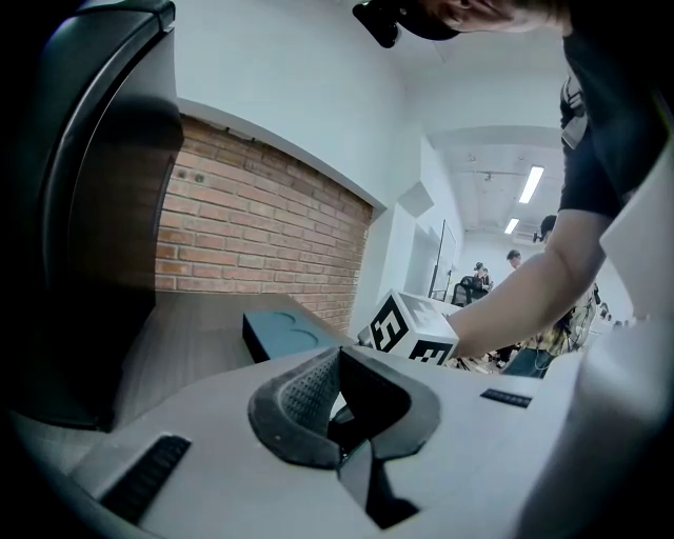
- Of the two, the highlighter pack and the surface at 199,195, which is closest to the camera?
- not visible
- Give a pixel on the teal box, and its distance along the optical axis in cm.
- 282,334, 31 centimetres
